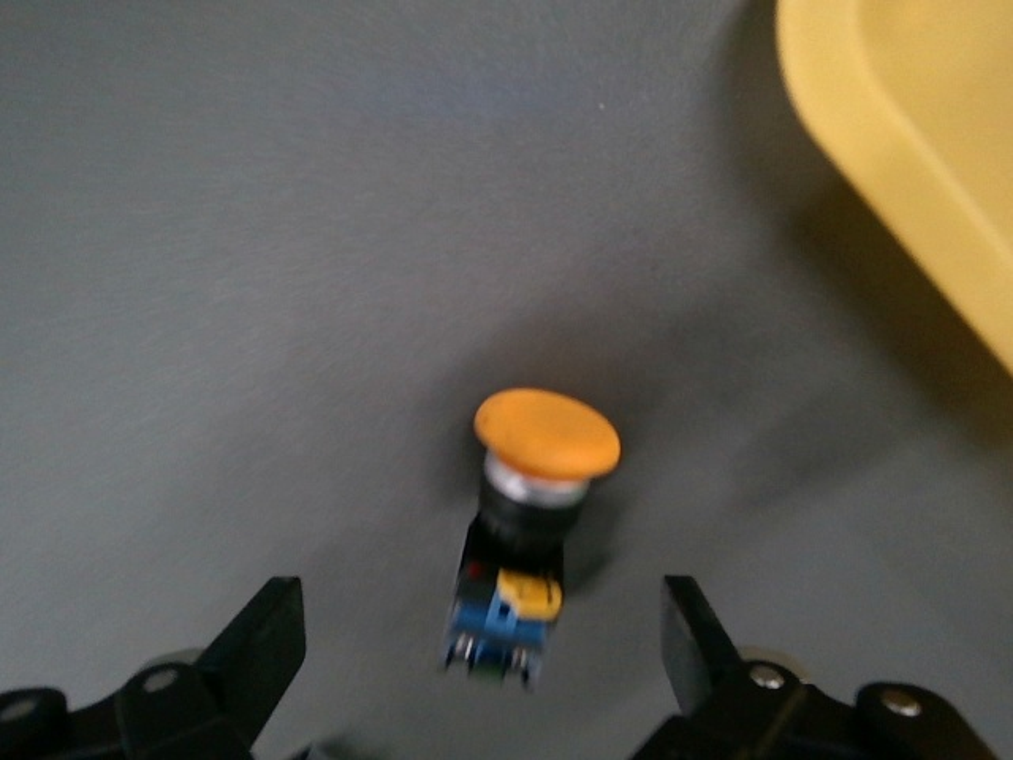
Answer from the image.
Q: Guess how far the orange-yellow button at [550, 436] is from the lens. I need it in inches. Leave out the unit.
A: 6.2
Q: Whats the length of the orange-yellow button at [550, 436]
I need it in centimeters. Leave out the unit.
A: 3.9
